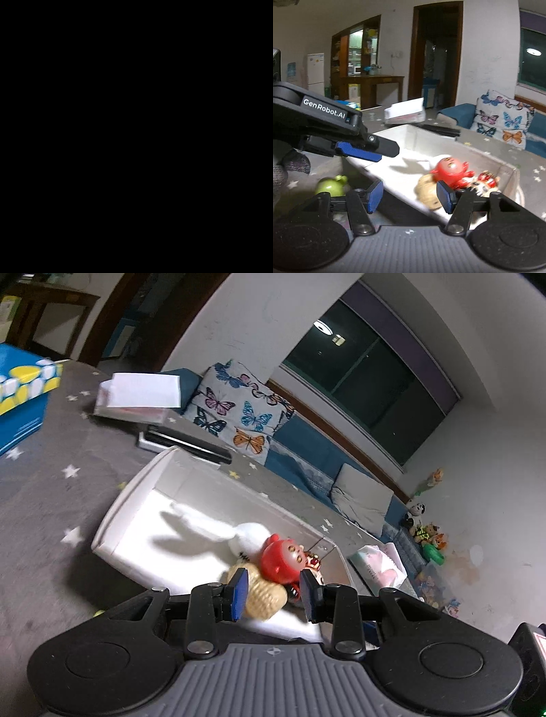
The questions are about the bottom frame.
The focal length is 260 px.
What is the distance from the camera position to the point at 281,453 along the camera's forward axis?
6.313 feet

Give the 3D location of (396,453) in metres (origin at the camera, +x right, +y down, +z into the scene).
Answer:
(1.552, -0.770, 2.932)

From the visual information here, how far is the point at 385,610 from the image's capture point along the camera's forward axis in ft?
0.272

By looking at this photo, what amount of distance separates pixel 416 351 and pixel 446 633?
330.6 cm

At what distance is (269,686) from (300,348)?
9.183 feet

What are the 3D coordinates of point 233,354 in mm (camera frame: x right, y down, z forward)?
(-327, -1230, 1666)

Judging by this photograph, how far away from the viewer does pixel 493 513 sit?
1684 millimetres

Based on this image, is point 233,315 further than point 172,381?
Yes

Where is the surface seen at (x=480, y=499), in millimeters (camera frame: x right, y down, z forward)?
(1995, -135, 1854)

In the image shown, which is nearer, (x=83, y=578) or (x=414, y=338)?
(x=83, y=578)

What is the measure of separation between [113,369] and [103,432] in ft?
9.238

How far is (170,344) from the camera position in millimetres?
1544

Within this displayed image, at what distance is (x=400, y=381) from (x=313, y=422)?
4.370 ft

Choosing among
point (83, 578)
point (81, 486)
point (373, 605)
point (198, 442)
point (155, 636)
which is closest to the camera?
point (155, 636)

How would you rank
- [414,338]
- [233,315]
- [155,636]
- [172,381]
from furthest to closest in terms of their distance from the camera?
[414,338] → [233,315] → [172,381] → [155,636]

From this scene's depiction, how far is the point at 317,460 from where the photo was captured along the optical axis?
6.719 ft

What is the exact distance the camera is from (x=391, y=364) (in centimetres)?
232.1

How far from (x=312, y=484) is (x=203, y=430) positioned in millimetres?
1513

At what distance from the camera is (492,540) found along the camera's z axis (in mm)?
1605

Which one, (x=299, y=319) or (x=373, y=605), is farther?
(x=299, y=319)

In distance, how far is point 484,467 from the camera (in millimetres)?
1906

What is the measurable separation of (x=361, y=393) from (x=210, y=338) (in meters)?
1.762

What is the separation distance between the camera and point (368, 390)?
2503 millimetres
